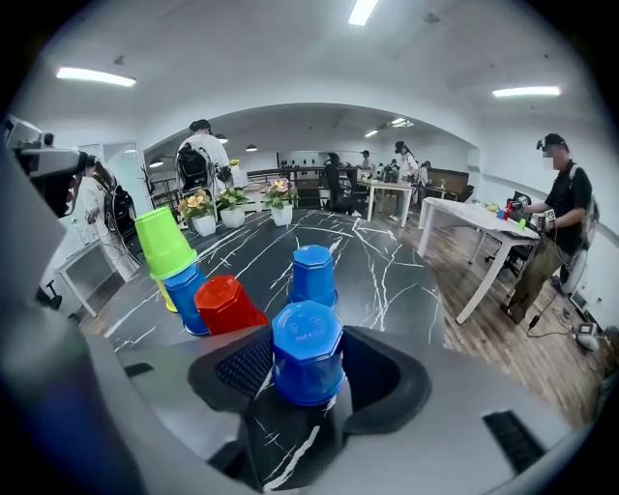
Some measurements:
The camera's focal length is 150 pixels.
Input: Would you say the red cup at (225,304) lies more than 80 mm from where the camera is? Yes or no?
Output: yes
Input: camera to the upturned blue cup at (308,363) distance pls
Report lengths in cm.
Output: The camera is 8.7 cm from the upturned blue cup at (308,363).
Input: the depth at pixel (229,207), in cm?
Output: Approximately 45.5 cm.
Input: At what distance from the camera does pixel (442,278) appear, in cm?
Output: About 121.4 cm.
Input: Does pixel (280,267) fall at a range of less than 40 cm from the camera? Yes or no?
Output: yes
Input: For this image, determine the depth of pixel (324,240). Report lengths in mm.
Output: Roughly 384 mm from the viewpoint.
